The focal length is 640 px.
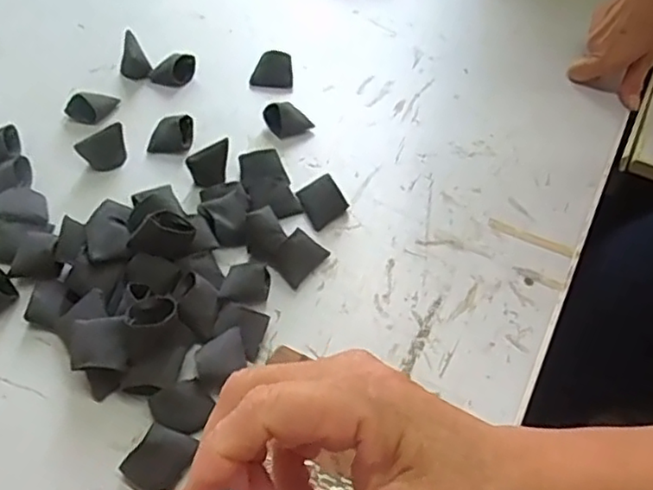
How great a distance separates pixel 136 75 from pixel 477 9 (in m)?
0.390

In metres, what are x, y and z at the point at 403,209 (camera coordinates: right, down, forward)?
(0.069, -0.032, 0.573)

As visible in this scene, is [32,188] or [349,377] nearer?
[349,377]

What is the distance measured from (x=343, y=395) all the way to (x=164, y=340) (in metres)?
0.298

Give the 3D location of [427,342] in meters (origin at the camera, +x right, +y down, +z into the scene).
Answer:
(0.078, 0.076, 0.494)

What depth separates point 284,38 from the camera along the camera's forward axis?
72.2 cm

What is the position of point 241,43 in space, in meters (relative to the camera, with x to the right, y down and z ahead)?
(-0.094, -0.223, 0.717)

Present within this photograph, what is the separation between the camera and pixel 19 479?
1.417 feet

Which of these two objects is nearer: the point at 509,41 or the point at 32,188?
the point at 32,188

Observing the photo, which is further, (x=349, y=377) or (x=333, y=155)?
(x=333, y=155)

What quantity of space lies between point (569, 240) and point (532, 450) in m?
0.364

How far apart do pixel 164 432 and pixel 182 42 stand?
0.449 m

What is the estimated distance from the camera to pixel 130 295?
0.462 m

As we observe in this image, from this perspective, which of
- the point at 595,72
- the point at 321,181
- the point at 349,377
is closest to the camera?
the point at 349,377

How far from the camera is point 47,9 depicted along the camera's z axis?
75.0cm

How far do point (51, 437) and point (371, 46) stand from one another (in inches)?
19.86

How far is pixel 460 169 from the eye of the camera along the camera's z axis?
0.603m

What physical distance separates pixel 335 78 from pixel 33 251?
342 millimetres

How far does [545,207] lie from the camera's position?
1.892ft

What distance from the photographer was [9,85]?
2.211ft

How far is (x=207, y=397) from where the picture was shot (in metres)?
0.451

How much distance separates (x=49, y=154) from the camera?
23.59 inches

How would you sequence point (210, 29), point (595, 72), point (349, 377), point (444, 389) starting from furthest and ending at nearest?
point (210, 29)
point (595, 72)
point (444, 389)
point (349, 377)
